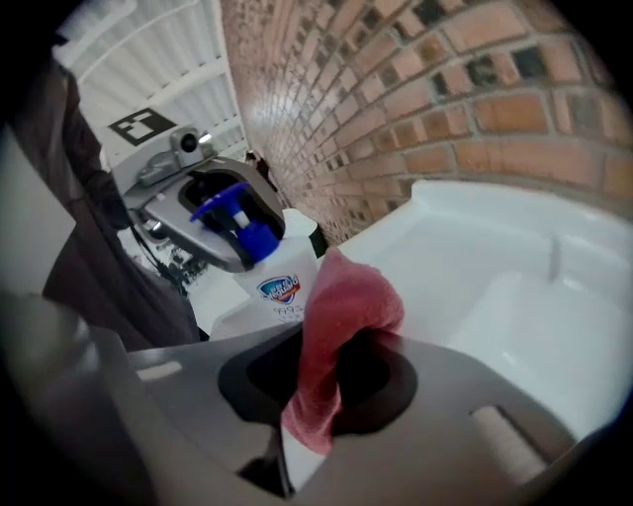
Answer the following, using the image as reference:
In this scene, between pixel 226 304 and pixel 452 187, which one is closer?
pixel 452 187

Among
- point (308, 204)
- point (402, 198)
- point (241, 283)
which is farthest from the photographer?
point (308, 204)

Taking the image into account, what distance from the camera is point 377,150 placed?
34.4 centimetres

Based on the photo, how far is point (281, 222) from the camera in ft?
0.370

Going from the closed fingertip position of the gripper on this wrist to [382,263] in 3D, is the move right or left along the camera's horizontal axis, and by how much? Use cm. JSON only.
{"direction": "right", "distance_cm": 10.0}

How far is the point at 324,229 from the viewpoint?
130.1cm

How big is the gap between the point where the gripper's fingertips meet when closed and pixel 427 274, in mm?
152

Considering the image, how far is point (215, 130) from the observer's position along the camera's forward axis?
243.5 centimetres

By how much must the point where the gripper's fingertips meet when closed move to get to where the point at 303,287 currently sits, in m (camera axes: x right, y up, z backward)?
(-0.005, 0.025, -0.004)

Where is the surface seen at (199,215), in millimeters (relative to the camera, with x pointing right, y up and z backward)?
(-76, 22, -80)

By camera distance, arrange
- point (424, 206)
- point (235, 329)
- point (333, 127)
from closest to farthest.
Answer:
point (235, 329) < point (424, 206) < point (333, 127)

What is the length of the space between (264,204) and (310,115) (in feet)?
2.056

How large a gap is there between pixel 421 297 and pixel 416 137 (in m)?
0.307

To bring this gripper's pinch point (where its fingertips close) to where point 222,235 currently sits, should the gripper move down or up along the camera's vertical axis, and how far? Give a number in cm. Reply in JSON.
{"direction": "up", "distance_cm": 6.3}

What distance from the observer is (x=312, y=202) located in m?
1.190

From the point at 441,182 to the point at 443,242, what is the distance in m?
0.164

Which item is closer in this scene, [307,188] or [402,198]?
[402,198]

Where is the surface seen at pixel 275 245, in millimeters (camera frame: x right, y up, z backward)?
(-30, 4, -103)

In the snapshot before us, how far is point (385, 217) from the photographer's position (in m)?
0.279

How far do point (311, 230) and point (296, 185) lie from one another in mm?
461

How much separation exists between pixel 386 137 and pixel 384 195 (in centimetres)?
17.3

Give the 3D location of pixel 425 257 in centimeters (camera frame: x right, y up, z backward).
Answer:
(14.3, -0.9, -17.5)

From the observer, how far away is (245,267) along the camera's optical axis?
92 mm

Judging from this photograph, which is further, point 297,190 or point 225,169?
point 297,190

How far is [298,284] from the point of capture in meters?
0.108

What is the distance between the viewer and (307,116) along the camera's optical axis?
1.639 feet

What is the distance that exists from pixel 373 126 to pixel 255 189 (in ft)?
1.213
